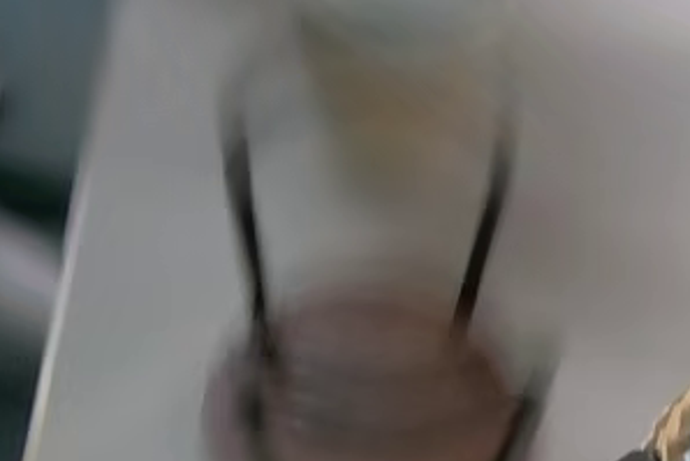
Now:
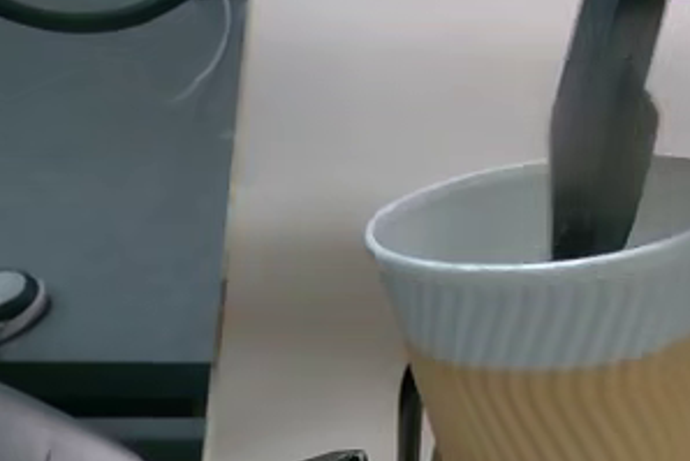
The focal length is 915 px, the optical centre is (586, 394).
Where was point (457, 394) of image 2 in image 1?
moved
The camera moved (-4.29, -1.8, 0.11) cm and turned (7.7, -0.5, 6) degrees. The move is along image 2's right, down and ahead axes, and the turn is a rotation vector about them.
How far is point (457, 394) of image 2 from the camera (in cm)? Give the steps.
Same point in image 1: it moved, so can't triangulate
Estimated depth ≈ 16.8 cm
